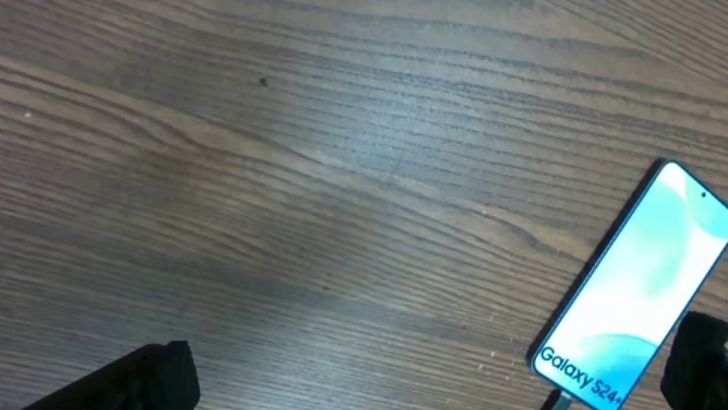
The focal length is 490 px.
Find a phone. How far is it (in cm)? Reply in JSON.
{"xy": [650, 265], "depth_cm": 30.4}
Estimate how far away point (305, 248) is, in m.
0.260
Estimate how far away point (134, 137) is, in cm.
23.5
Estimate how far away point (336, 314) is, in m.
0.269
